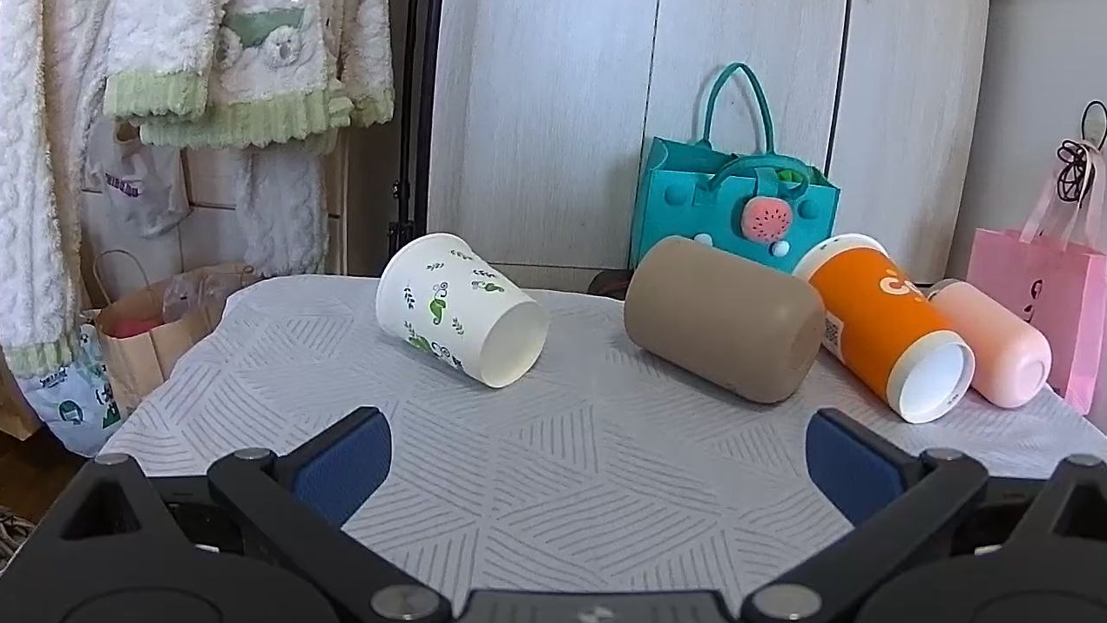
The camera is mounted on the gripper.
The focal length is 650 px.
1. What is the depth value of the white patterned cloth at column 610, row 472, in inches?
About 11.3 in.
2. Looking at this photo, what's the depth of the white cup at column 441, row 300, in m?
About 0.340 m.
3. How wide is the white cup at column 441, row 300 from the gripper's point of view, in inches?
About 2.3 in.
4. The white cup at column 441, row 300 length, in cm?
About 9.9 cm.
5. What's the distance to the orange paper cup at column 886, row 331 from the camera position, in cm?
About 36.8 cm.
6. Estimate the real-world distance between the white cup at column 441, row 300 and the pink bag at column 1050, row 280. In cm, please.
About 95.3 cm.
